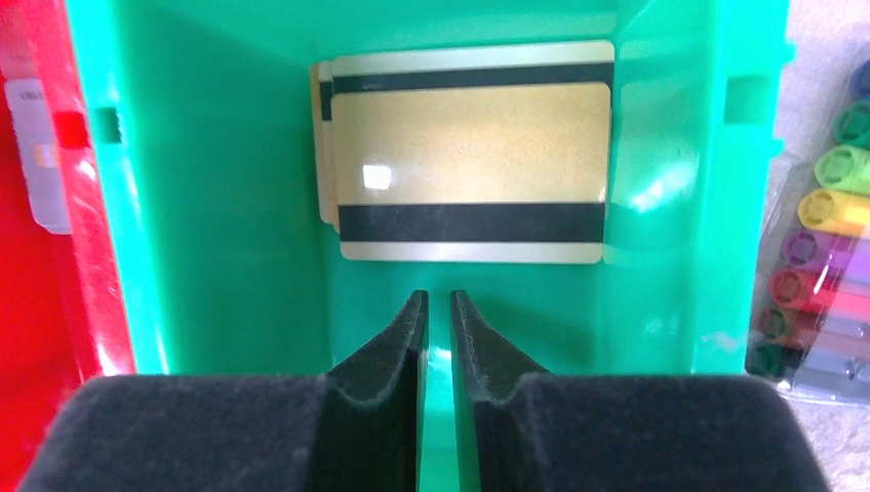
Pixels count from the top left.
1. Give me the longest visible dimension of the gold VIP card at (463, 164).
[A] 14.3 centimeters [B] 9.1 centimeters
[B]
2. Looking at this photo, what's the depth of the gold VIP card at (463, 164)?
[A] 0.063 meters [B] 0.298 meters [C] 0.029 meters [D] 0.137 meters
[D]
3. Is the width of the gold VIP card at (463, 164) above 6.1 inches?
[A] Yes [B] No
[B]
